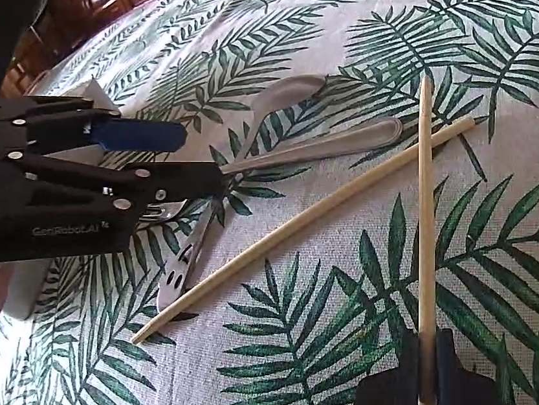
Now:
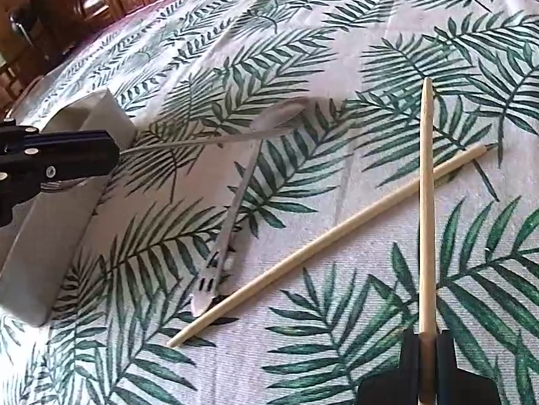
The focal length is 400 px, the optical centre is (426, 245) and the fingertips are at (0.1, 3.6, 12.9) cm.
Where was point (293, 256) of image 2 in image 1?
[255, 245]
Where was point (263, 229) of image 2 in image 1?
[229, 216]
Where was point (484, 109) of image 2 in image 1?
[476, 80]
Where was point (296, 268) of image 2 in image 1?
[257, 259]
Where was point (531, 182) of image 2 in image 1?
[526, 159]
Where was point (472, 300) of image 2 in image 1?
[448, 298]
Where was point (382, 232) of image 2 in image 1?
[352, 218]
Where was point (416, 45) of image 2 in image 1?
[406, 17]
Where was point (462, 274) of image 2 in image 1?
[438, 266]
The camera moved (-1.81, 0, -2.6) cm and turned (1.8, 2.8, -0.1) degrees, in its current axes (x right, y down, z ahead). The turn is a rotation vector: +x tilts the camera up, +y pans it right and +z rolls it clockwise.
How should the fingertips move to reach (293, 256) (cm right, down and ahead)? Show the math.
In image 1: (255, 245)
Lens distortion: too large to triangulate
Depth ≈ 18.2 cm
Right of the camera ≈ -6.3 cm
Down from the camera ≈ 0.5 cm
From the fingertips = (right, down, depth) − fingertips = (-6.3, 0.5, 18.2) − (0.1, 3.6, 12.9) = (-6.4, -3.1, 5.3) cm
Would closing now pinch that exact spot? no
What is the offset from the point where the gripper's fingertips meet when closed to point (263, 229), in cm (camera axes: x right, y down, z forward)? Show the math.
In image 1: (229, 216)
Lens distortion: too large to triangulate
Depth ≈ 19.9 cm
Right of the camera ≈ -8.7 cm
Down from the camera ≈ -0.9 cm
From the fingertips = (right, down, depth) − fingertips = (-8.7, -0.9, 19.9) − (0.1, 3.6, 12.9) = (-8.8, -4.5, 7.0) cm
Would closing now pinch that exact spot? no
